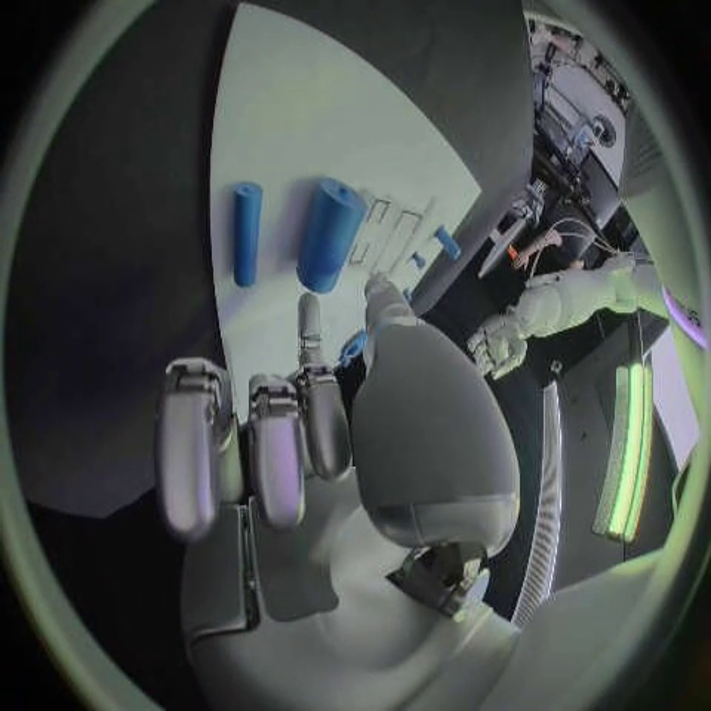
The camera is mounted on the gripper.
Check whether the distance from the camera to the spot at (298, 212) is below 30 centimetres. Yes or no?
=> Yes
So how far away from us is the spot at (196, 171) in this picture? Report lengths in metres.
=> 0.062 metres
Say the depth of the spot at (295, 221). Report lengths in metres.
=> 0.124 metres
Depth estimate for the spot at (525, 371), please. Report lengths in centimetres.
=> 182.0 centimetres
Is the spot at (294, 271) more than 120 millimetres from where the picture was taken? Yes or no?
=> Yes
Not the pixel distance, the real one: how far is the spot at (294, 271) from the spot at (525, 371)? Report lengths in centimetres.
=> 267.8 centimetres
